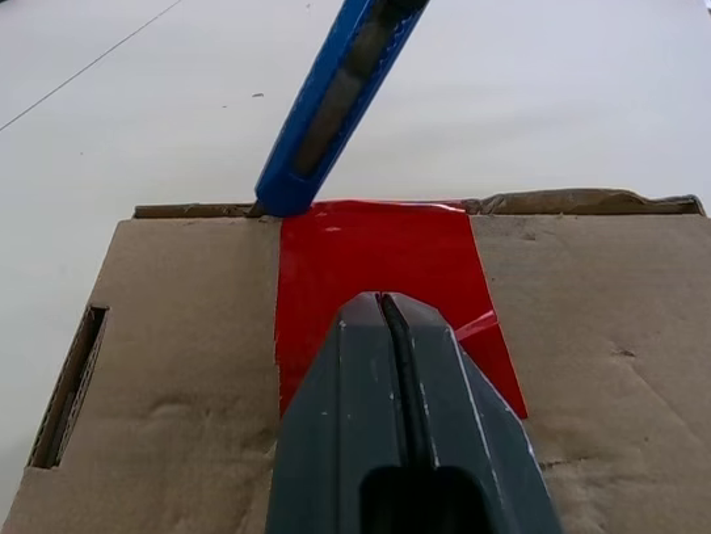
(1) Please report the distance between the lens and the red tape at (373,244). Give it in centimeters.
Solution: The distance between the lens and the red tape at (373,244) is 12.0 centimeters.
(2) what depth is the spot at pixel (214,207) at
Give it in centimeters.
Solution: Seen from the camera, the spot at pixel (214,207) lies at a depth of 12.8 centimeters.
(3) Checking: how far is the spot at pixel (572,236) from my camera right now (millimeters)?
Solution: Looking through the camera, the spot at pixel (572,236) is about 126 millimeters away.
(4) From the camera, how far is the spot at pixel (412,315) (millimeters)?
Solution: The depth of the spot at pixel (412,315) is 84 millimeters.
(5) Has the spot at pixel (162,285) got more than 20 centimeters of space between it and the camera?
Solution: No
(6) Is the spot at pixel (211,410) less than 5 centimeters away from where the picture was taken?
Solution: No
